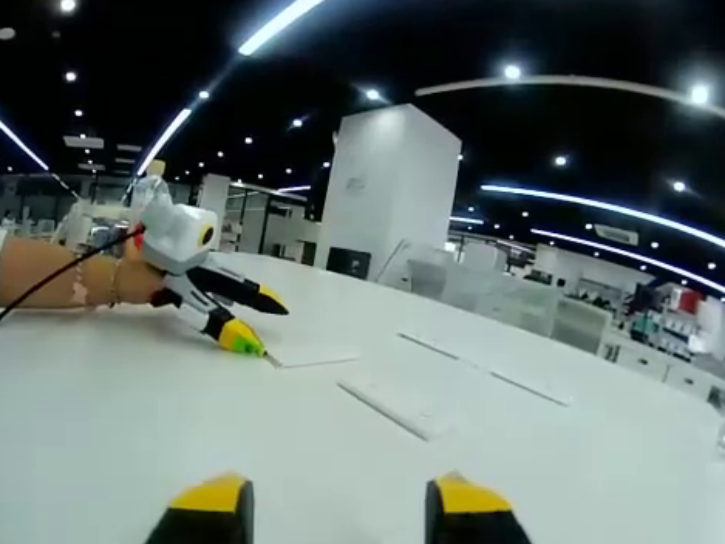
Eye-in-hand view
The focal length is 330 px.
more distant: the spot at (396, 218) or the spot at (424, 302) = spot at (396, 218)
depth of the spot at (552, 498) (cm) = 15
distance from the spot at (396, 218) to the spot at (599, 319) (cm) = 195
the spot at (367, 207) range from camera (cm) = 314
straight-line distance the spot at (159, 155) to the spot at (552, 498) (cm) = 648
